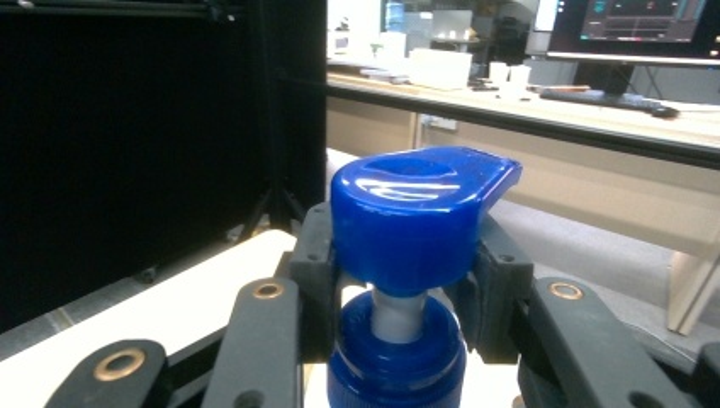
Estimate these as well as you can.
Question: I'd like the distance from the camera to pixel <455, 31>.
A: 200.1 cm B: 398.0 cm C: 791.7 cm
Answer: B

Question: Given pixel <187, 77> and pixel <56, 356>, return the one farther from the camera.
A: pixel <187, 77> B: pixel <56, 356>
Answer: A

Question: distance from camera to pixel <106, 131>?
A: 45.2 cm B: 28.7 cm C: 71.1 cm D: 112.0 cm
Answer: D

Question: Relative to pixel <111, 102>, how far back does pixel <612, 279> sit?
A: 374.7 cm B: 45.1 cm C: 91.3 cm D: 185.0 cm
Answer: B

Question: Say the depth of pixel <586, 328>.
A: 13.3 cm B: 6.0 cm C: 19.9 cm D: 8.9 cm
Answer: B

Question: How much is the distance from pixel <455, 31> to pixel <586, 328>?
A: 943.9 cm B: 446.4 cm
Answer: B

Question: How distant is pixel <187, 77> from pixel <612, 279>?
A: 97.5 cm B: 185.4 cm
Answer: B

